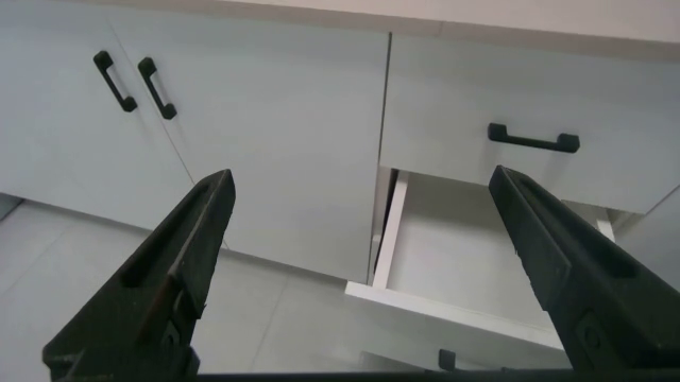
Operator: camera to the point at <408, 153> distance pls
Measure in cm.
Robot: It's roughly 46 cm from the lens.
Operator: camera to the point at <630, 221> distance pls
Measure in cm.
Robot: It's roughly 46 cm from the lens.
Operator: camera to the point at <340, 198> distance pls
Measure in cm.
Robot: It's roughly 57 cm from the lens.
Operator: camera to the point at <106, 264> distance pls
Measure in cm.
Robot: It's roughly 90 cm from the lens.
